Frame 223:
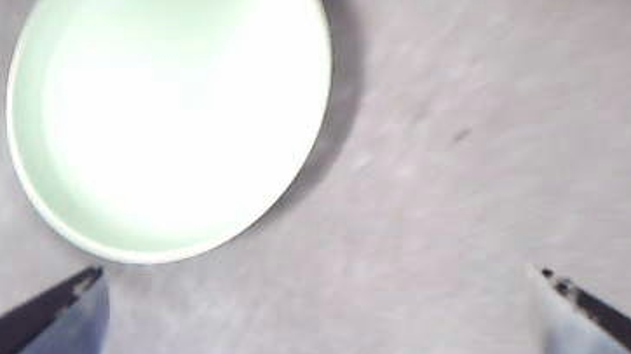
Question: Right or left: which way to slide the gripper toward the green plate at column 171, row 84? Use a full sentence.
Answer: The green plate at column 171, row 84 lies to the gripper's left.

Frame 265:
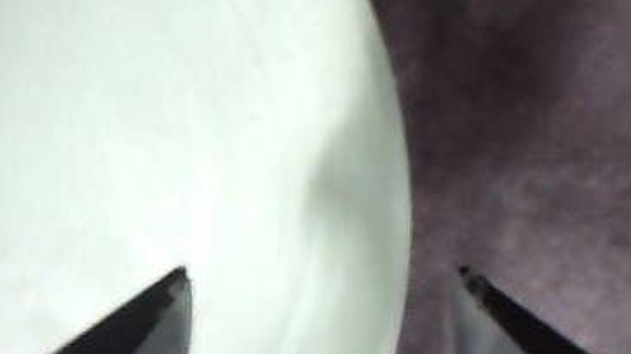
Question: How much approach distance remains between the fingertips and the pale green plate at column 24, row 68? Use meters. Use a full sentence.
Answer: Ignoring sideways offset, the pale green plate at column 24, row 68 is ahead of the fingertips along the gripper's axis by 0.049 m.

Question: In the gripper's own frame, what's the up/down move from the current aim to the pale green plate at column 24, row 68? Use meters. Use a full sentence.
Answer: The up/down move of the end effector in its own frame that lines it up with the pale green plate at column 24, row 68 is 0.024 m up.

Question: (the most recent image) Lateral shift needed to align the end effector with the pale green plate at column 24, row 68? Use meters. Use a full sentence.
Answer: The off-center distance of the pale green plate at column 24, row 68 from the gripper centerline is 0.066 m to the left.

